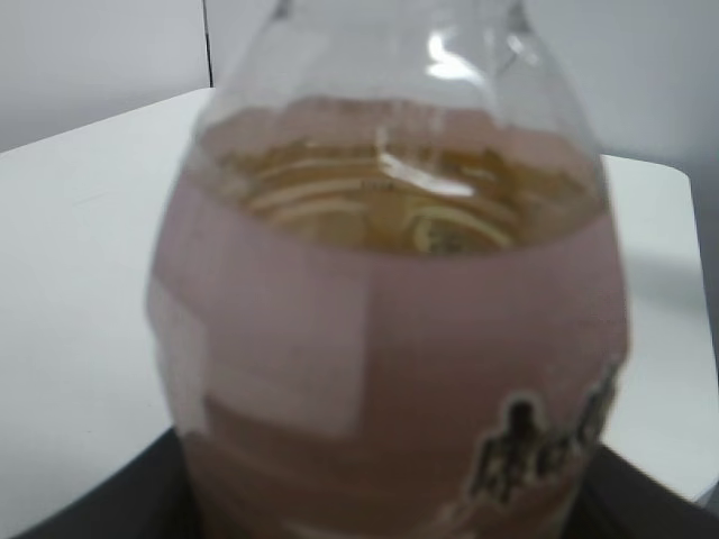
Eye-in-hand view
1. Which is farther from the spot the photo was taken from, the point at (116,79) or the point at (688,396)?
The point at (116,79)
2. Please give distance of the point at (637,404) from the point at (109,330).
9.0 inches
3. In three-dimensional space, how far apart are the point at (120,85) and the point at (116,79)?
0.3 inches
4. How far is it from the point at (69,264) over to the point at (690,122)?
16.7 inches
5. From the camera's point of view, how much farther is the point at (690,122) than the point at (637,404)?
7.6 inches
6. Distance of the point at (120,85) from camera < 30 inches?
Yep
